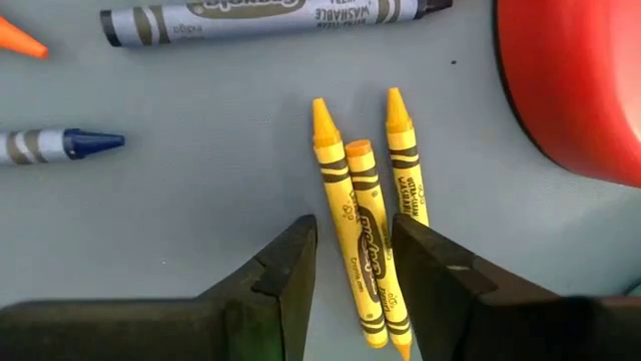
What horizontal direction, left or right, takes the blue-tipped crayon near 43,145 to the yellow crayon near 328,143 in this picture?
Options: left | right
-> right
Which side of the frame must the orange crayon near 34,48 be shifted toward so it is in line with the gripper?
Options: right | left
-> right
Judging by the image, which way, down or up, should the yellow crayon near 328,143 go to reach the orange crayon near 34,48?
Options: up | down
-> up
